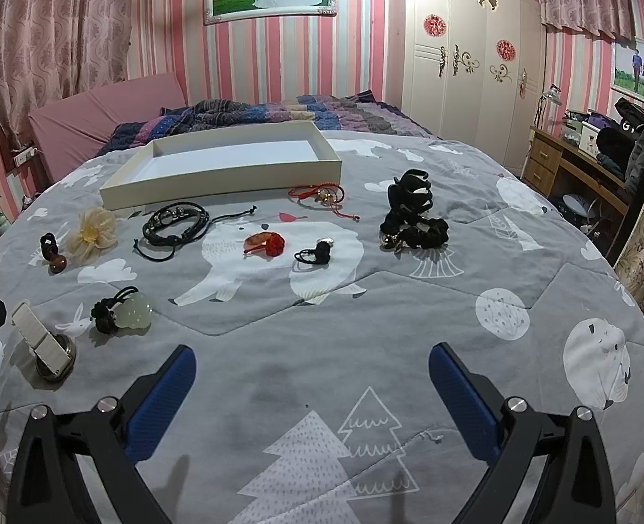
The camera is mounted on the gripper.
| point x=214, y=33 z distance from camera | 6.7 feet |
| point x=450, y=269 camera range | 0.8 feet |
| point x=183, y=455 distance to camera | 0.4 feet |
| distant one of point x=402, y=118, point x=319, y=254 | point x=402, y=118 |
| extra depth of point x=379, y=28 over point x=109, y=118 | 2.3 feet |
